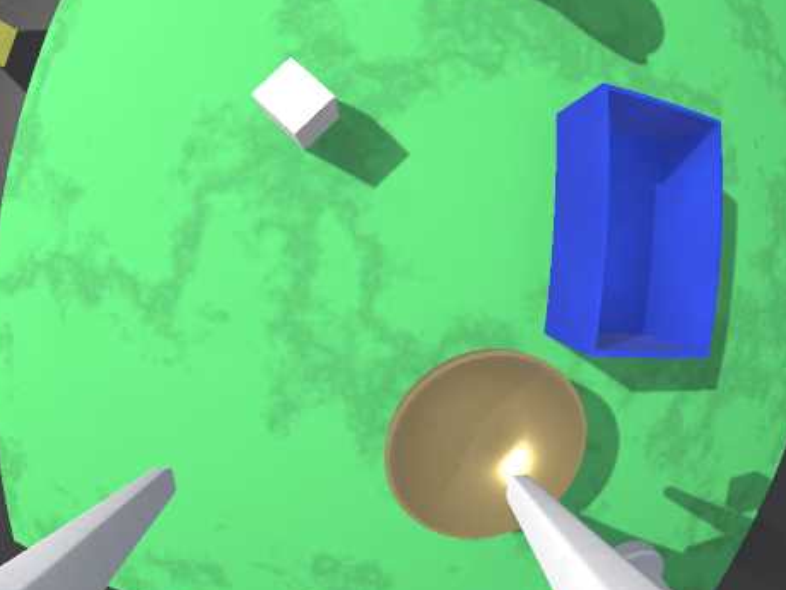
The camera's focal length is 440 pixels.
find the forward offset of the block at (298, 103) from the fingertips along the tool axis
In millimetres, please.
131 mm
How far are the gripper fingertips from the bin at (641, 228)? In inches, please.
11.3 in
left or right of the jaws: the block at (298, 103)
Left
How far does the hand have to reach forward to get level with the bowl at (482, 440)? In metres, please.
0.179 m
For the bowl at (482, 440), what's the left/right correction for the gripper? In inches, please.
Right: 3.5 in
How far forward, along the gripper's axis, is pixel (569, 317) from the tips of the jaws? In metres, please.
0.143 m
